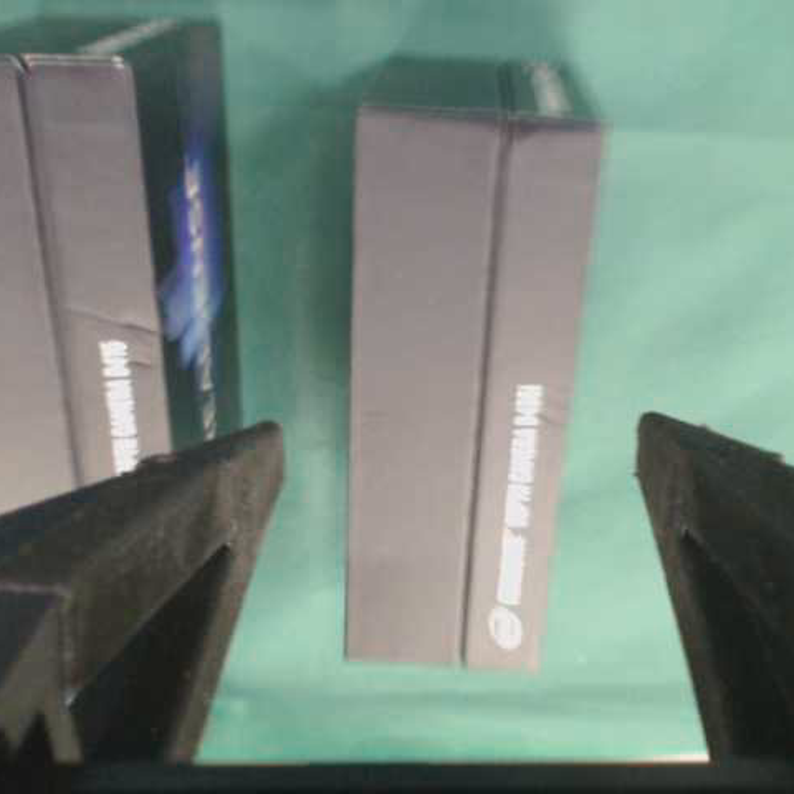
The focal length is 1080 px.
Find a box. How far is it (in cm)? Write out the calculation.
Location: (477, 157)
Edge pixels: (353, 355), (573, 368)
Apparent size = sqrt((573 - 353)^2 + (368 - 355)^2) = 220 px
True size: about 5.0 cm
Depth = focal length * true size / apparent size = 1080 * 5.0 / 220 = 24.5 cm
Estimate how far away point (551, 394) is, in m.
0.249
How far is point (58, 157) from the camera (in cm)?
22.4
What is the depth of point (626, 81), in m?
0.304
